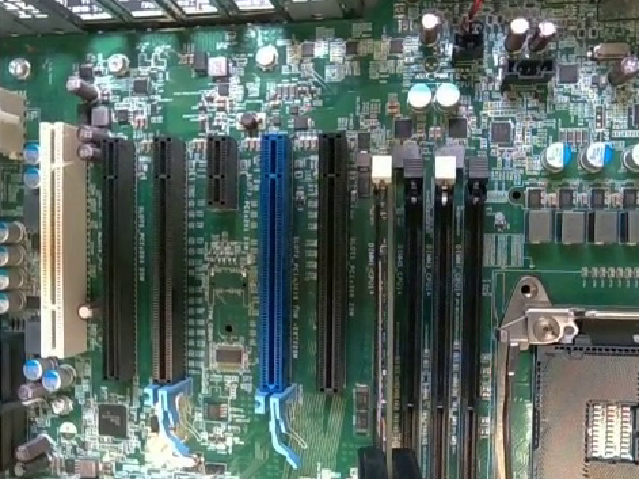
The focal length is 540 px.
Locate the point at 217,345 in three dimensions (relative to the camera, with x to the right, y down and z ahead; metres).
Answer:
(-0.038, 0.040, 0.201)

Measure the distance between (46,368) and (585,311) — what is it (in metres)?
0.199

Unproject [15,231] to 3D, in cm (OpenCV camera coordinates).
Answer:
(-11.8, -0.3, 21.3)

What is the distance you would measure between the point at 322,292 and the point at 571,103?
0.349ft

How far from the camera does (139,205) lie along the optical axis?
20.7 centimetres

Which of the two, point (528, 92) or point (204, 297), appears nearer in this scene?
point (528, 92)

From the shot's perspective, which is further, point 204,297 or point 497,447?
point 204,297

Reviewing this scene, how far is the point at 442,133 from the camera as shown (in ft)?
0.611

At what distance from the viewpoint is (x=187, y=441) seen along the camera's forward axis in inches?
8.00

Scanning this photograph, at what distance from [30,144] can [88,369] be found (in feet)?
0.301

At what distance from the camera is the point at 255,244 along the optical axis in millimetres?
199

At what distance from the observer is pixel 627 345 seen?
17.2 centimetres

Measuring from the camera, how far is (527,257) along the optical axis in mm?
180

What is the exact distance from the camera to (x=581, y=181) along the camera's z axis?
6.95 inches

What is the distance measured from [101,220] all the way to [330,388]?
0.341 ft

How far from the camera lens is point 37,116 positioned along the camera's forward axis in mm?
216

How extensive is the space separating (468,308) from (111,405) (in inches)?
5.55

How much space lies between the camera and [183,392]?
0.659ft

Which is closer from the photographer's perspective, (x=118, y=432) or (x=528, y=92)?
(x=528, y=92)

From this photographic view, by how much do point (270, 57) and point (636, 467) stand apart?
7.53 inches

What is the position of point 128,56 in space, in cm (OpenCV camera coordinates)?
(-7.3, -7.0, 21.0)
